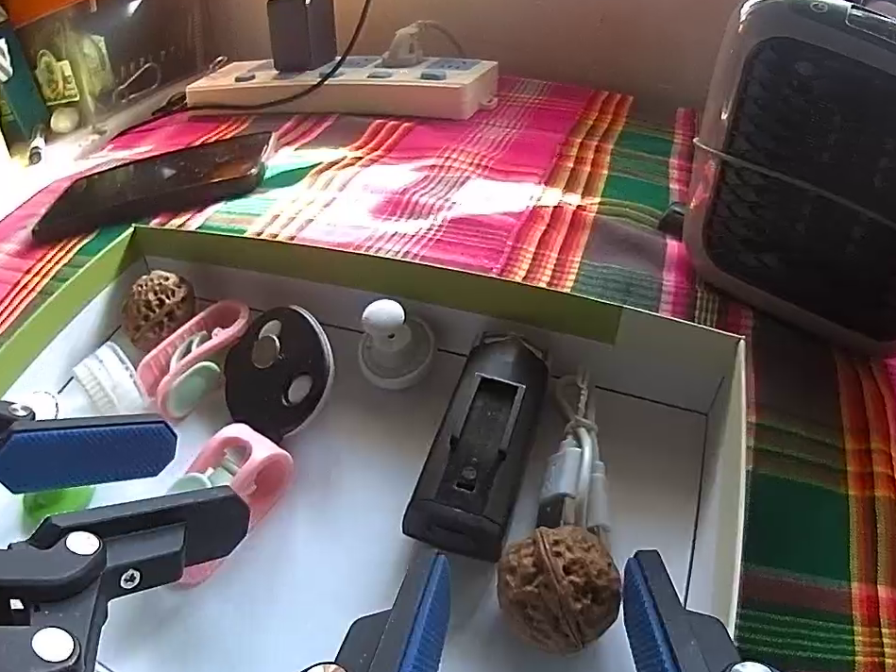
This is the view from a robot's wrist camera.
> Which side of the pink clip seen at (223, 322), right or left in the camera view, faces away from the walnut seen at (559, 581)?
left
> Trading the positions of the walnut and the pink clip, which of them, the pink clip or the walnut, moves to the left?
the walnut
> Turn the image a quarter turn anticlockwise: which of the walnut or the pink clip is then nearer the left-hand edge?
the pink clip
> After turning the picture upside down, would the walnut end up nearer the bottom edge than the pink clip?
no
